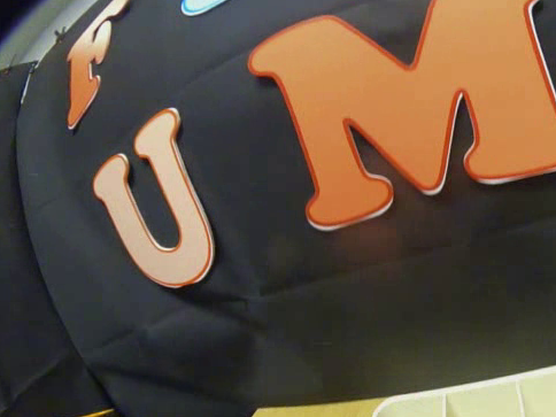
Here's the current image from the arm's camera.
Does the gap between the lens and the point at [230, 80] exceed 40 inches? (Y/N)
N
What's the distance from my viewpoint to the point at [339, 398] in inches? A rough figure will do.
24
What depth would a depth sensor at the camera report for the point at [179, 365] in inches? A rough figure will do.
29
